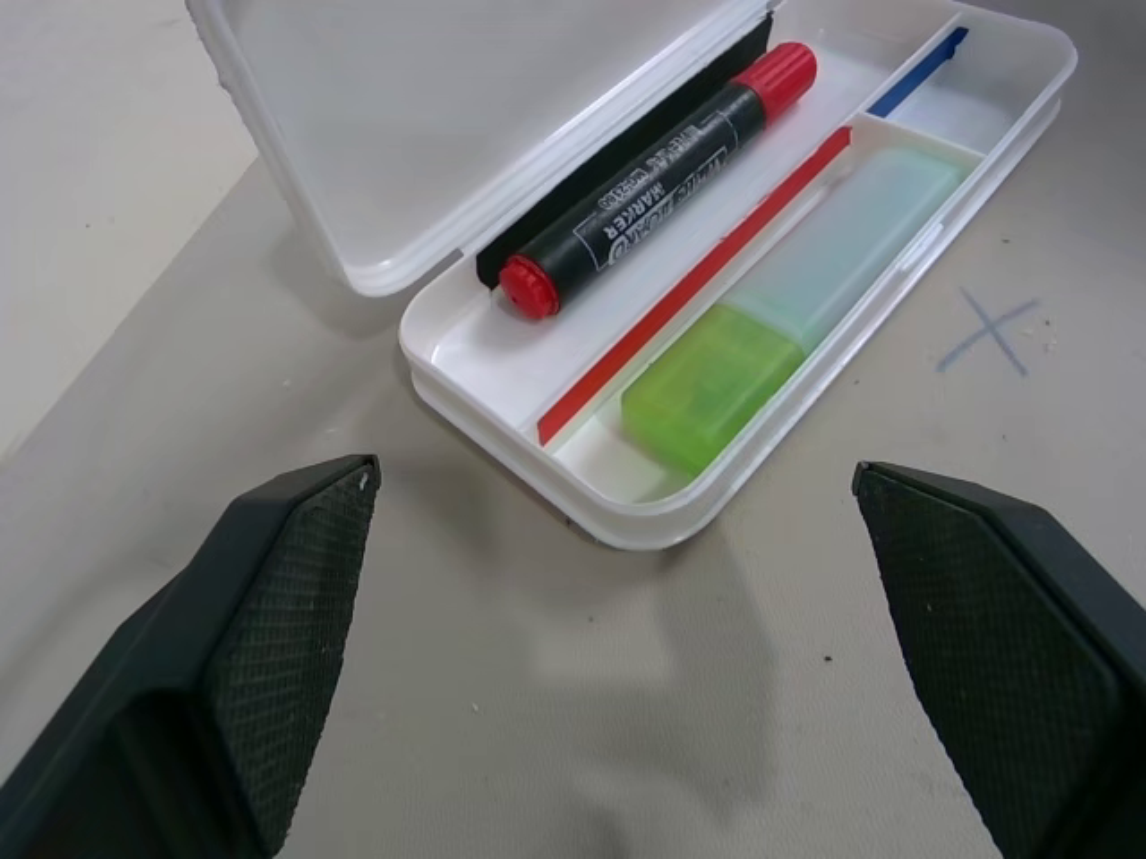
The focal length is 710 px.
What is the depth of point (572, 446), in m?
0.17
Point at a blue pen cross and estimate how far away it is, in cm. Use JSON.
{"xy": [989, 331], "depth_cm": 16.8}
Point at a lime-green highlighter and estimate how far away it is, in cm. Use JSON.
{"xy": [713, 385], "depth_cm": 15.8}
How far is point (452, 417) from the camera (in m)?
0.17
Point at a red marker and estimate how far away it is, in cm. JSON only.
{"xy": [652, 181], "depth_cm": 18.5}
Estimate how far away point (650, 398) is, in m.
0.16
